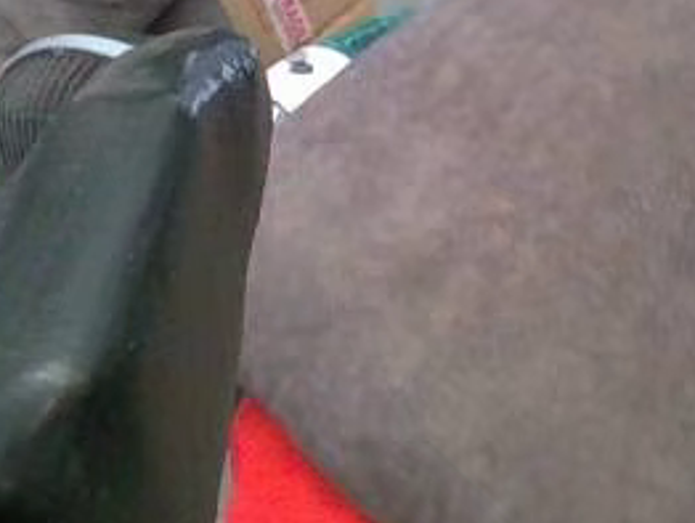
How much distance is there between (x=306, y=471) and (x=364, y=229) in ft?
0.438

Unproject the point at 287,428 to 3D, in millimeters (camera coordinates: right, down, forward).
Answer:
(-25, 71, 483)

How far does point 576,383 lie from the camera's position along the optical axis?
0.417 metres

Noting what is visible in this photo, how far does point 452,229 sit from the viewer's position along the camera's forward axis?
17.50 inches

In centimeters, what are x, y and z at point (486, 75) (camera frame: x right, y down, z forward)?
(6.4, -8.7, 49.0)

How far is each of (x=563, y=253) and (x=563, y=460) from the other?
8.1 centimetres

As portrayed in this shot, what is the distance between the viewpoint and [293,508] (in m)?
0.526

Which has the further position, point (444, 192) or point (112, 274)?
point (444, 192)

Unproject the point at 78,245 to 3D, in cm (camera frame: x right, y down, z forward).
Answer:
(-1.6, -0.1, 6.5)

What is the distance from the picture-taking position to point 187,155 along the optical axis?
0.239ft

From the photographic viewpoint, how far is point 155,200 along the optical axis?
68 mm

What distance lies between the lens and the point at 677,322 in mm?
427

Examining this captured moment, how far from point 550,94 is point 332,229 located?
0.115 m

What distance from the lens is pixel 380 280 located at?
0.443 meters

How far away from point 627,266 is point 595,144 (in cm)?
5.9

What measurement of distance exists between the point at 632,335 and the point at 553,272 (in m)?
0.040

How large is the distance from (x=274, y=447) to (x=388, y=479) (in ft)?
0.429

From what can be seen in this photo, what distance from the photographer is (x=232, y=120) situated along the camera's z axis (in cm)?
8.5

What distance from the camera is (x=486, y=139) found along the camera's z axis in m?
0.466
